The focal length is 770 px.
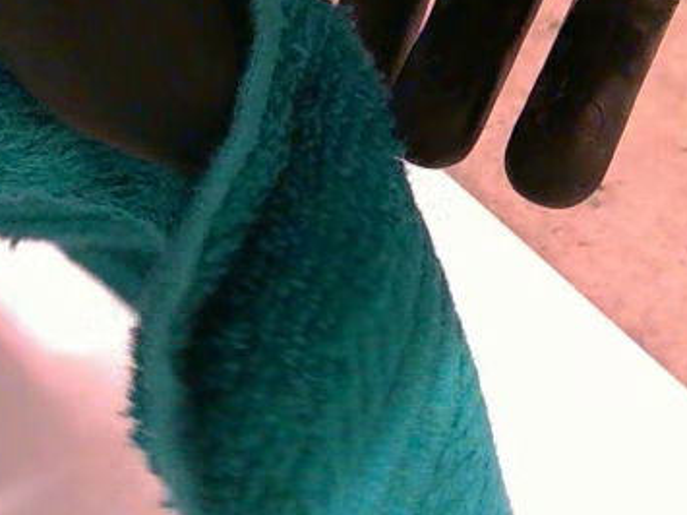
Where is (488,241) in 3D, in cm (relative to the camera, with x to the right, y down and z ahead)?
(11.5, -1.4, 61.2)

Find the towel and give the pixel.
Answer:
(328, 384)

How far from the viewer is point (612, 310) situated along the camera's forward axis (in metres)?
0.634

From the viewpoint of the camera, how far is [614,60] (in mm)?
121

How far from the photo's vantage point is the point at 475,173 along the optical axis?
2.159ft

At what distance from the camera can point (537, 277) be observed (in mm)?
617

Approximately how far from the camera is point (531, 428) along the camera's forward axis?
47.4 centimetres

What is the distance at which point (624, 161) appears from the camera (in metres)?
0.603

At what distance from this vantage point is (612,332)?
2.027 feet

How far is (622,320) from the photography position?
0.632m

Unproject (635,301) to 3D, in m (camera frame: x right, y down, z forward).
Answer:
(0.235, 0.034, 0.626)
